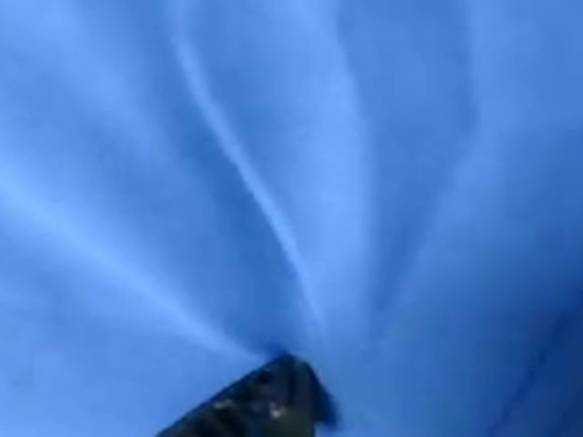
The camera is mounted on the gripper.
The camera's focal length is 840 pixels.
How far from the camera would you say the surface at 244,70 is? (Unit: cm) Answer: ~11.5 cm
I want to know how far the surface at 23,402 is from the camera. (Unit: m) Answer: ~0.137 m
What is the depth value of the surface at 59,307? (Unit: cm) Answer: ~13.2 cm
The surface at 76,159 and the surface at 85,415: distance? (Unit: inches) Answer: ~1.6 in
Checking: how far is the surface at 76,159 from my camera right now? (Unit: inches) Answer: ~4.8 in
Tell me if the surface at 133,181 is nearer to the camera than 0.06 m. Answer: nope
